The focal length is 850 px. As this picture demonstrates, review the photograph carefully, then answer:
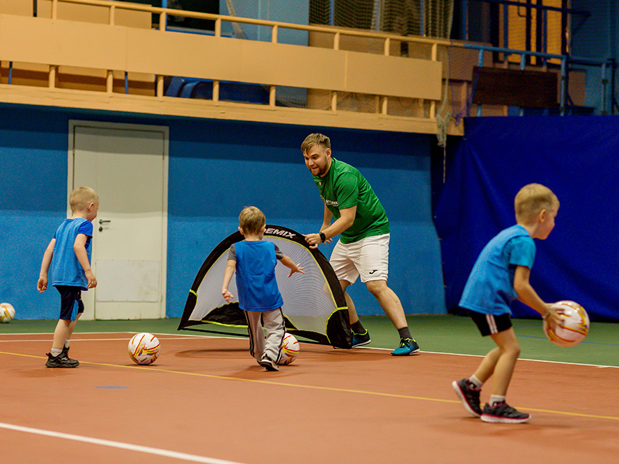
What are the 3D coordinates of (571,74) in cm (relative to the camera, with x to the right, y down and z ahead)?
(455, -274, 1479)

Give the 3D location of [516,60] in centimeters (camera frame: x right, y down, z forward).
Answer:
(368, -304, 1514)

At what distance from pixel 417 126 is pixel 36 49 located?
6294 millimetres

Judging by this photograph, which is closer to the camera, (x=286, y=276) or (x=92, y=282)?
(x=92, y=282)

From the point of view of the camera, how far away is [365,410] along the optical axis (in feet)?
16.7

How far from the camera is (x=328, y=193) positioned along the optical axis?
8.62 meters

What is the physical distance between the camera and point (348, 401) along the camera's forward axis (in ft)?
18.0

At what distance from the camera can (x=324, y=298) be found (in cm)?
876

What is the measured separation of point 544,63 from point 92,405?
1196 cm

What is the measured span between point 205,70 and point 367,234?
540cm

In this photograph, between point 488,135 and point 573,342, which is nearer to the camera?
point 573,342

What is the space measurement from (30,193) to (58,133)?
1.03m

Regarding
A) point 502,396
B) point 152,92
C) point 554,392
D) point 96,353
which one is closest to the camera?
point 502,396

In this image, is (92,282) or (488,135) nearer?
(92,282)

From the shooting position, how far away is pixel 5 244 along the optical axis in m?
12.9

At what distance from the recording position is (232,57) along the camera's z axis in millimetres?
13197

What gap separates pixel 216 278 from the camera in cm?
910

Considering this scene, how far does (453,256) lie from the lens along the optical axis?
51.1 ft

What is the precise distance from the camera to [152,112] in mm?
12791

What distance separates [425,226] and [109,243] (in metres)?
5.72

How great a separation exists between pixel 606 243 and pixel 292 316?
6.92m

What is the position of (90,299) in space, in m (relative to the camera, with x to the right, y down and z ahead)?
(-3.41, 1.05, 13.37)

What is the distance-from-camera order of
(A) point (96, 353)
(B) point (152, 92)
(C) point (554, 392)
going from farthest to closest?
(B) point (152, 92), (A) point (96, 353), (C) point (554, 392)
